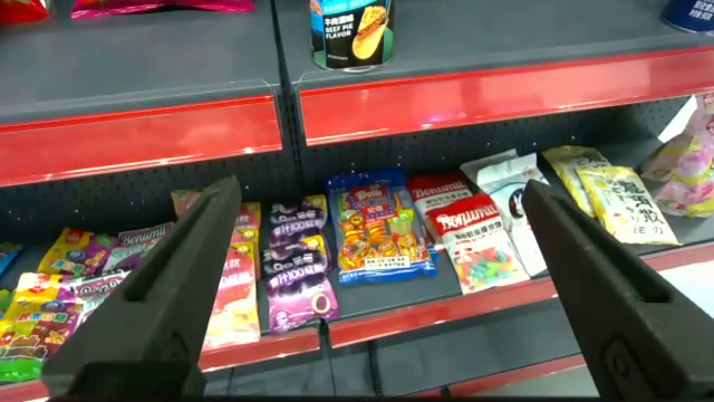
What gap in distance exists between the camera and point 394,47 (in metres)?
0.286

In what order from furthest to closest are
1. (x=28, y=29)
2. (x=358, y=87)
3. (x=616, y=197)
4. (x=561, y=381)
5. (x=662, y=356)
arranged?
(x=561, y=381) → (x=616, y=197) → (x=28, y=29) → (x=358, y=87) → (x=662, y=356)

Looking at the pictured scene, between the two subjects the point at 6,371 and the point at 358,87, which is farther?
the point at 6,371

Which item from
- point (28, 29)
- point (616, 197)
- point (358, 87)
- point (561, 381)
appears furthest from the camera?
point (561, 381)

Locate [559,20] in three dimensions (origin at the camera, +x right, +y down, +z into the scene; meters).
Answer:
(0.181, -0.172, 0.323)

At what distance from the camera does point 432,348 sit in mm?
946

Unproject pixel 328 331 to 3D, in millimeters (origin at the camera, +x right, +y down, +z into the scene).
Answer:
(-48, 190, 573)

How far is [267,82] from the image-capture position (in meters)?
0.259

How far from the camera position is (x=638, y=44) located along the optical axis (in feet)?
0.946

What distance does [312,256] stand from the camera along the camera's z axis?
0.632 m

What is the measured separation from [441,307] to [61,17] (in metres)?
0.610

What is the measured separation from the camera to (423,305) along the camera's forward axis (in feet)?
1.949

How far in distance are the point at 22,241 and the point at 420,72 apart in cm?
80.9

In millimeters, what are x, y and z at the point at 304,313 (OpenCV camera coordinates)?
(-86, 160, 566)

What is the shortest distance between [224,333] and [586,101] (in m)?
0.545

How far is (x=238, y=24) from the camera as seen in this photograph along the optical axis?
1.091ft

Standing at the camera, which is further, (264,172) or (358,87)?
(264,172)

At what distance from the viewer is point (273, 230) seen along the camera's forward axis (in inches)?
26.26

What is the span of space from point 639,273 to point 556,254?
2.5 centimetres

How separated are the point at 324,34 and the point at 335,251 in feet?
1.433

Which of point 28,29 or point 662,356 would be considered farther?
point 28,29

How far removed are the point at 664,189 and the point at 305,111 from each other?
2.583 ft

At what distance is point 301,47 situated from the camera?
29.7 cm
